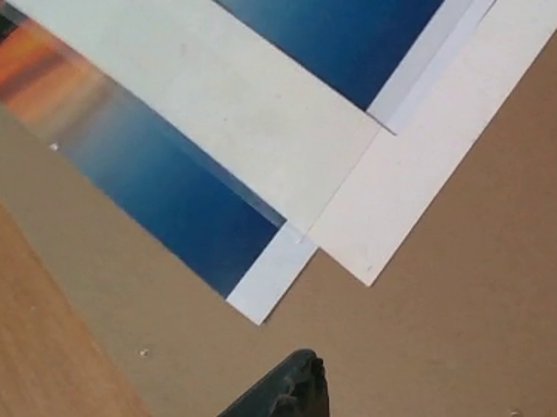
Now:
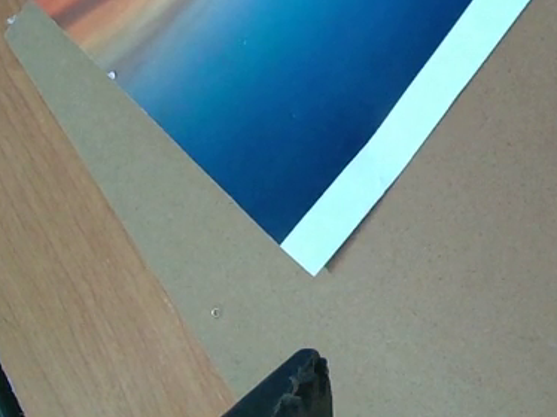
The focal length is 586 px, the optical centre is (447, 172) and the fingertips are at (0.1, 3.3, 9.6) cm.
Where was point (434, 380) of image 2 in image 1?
[354, 405]
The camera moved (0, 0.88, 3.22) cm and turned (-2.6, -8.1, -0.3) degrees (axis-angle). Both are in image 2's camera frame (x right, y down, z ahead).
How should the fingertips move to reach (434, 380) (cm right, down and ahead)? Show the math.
Match in image 1: (354, 405)
Lens distortion: small
With the camera's turn undone = (354, 405) rotated by (2.6, 8.1, 0.3) degrees = (437, 372)
Disparity in y = 372 - 380 = -8 px, too small to triangulate
Depth ~ 18.6 cm
Right of the camera = (x - centre x) * depth / focal length = (434 - 447) * 18.6 / 586 = -0.4 cm
Down from the camera = (y - centre y) * depth / focal length = (380 - 172) * 18.6 / 586 = 6.6 cm
Offset = (right, down, depth) - fingertips = (-0.4, 6.6, 18.6) - (0.1, 3.3, 9.6) = (-0.5, 3.3, 9.0) cm
If I closed now, would that point be between the fingertips? no
